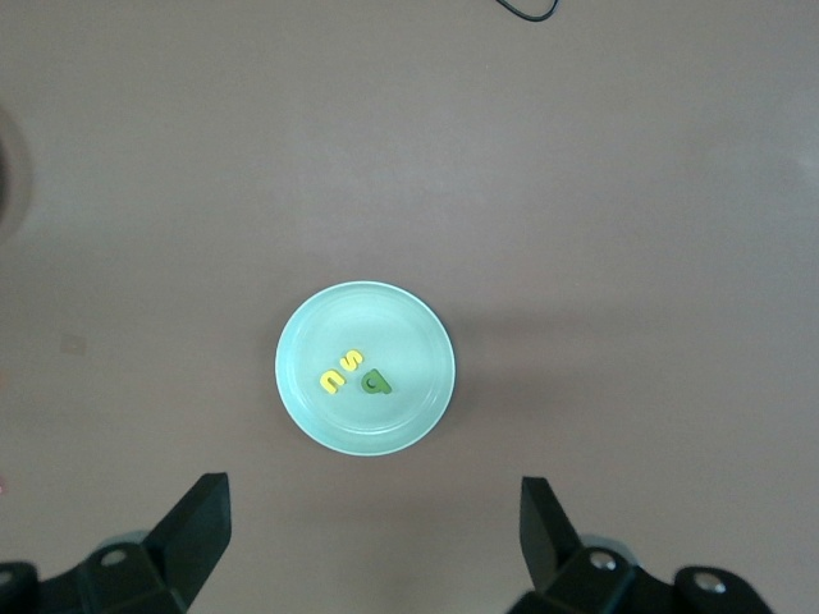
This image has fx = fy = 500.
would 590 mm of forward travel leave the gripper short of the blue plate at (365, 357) No
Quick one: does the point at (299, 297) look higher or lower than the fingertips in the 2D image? Higher
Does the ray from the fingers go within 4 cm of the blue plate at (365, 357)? No
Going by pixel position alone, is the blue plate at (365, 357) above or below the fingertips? Above
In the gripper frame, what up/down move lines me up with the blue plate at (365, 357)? Down 42 mm
